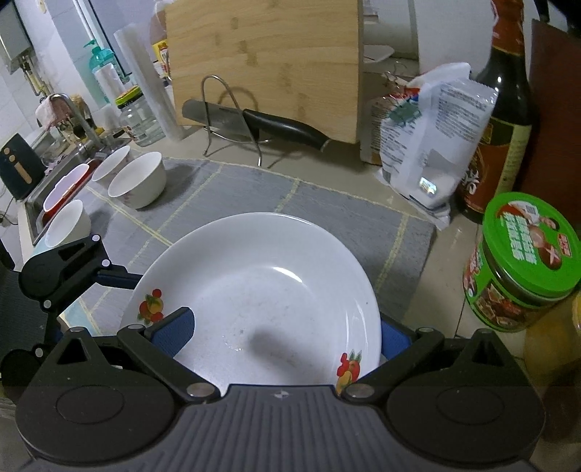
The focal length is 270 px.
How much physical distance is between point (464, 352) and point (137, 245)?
391 mm

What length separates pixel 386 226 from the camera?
0.268m

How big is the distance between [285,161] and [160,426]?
38.0 cm

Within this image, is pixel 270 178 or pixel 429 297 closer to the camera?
pixel 429 297

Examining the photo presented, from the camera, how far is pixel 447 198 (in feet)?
0.769

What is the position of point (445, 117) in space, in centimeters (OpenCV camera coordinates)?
(14.6, -11.6, 18.7)

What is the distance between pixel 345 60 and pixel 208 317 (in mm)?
283

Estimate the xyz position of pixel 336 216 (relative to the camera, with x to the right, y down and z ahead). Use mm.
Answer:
(61, -34, 292)

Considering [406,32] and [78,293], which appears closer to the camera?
[78,293]

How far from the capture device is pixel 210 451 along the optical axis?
1.43 inches

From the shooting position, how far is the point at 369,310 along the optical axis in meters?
0.118

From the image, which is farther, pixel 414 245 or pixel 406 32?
pixel 406 32

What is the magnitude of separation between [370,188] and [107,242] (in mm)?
407

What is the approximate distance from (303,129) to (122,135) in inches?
29.36

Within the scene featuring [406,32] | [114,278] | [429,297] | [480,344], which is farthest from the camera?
[406,32]

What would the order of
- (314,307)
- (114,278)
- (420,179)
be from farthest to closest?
(420,179)
(114,278)
(314,307)

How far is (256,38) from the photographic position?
0.273 m

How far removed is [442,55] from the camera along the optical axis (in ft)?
0.702

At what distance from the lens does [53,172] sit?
2.890 ft

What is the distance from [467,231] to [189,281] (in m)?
0.273

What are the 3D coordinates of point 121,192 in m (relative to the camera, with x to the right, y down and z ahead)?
(-0.274, -0.096, 0.400)

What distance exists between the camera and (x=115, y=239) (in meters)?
0.377

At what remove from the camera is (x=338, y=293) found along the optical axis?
143 mm
